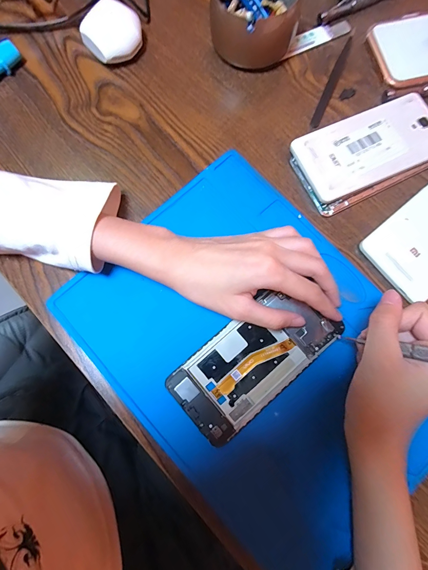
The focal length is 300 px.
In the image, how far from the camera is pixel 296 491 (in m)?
0.237

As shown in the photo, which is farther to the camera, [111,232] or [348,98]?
[348,98]

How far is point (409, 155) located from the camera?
0.919 ft

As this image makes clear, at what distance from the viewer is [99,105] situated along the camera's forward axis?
0.999ft

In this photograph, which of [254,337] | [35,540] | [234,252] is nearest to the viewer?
[234,252]

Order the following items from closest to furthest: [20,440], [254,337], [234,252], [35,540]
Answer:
[234,252] < [254,337] < [35,540] < [20,440]

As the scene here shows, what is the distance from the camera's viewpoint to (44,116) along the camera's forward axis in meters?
0.302

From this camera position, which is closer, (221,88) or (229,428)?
(229,428)

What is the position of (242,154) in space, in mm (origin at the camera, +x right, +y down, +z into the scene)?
(29, -130, 295)

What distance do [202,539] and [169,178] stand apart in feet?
1.530

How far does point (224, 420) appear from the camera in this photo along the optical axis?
9.49 inches

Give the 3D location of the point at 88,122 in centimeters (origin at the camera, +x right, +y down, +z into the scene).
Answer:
(-12.8, -16.7, 30.2)

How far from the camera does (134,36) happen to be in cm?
30.0

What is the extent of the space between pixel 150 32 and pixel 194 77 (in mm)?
74

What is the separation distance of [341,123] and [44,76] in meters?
0.312

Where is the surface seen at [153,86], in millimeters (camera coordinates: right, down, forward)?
(-63, -209, 311)

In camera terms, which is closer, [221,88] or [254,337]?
[254,337]

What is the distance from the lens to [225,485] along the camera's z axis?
0.239 m

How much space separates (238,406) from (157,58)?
1.189 feet

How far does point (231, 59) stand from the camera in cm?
30.5

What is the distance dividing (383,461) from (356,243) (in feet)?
0.585

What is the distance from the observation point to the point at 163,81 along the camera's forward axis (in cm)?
31.4

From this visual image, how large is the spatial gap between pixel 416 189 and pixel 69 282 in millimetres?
341
